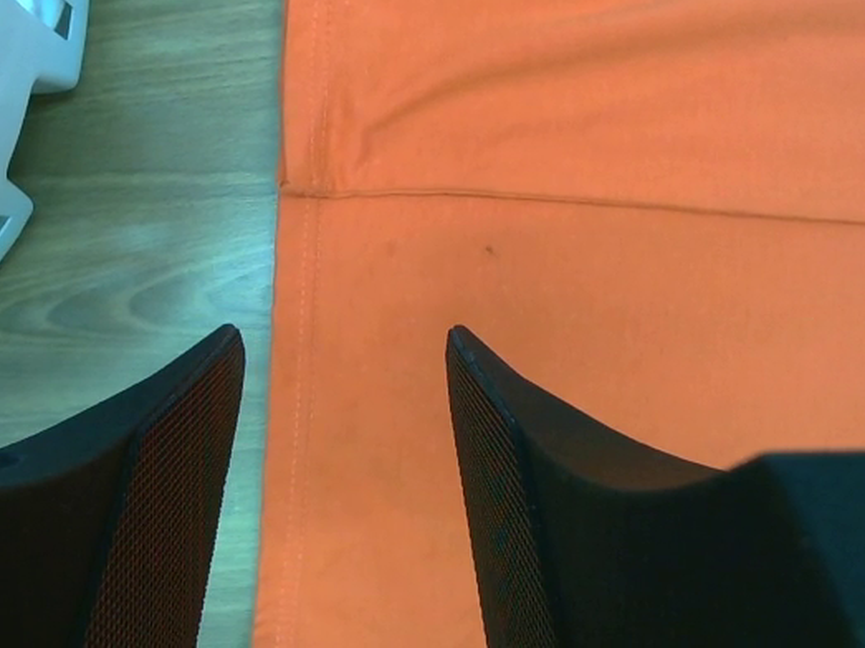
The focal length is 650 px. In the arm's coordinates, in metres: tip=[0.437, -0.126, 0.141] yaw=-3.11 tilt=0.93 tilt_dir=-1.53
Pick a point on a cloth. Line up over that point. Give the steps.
Cloth: pixel (619, 169)
Where the gripper would land: (358, 321)
Gap right in the image ≈ 0.107 m
Gap up in the image ≈ 0.062 m
Image right, in the arm's axes = (cos(yaw), sin(yaw)) = (cos(-3.11), sin(-3.11)) = (-1.000, -0.032)
Image up, in the arm's axes = (-sin(yaw), cos(yaw)) = (0.032, -1.000)
Move = gap right × image right + gap up × image up = 0.107 × (-1.000, -0.032) + 0.062 × (0.032, -1.000) = (-0.105, -0.065) m
Target = tip + move = (0.437, -0.126) + (-0.105, -0.065) = (0.332, -0.191) m
Distance to move = √((-0.105)² + (-0.065)²) = 0.123 m
Lined up before the move (within 0.02 m)? 0.123 ≥ 0.02, so no
